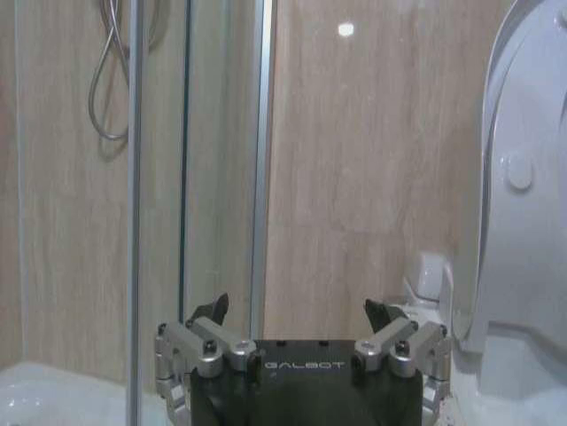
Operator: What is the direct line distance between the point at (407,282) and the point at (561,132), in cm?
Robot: 34.7 cm
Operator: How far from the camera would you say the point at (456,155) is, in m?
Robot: 0.682 m
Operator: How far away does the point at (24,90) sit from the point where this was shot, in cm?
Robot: 89.9 cm
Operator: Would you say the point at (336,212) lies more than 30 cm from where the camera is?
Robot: yes
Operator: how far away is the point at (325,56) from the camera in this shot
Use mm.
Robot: 731 mm
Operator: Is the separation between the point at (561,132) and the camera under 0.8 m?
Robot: yes
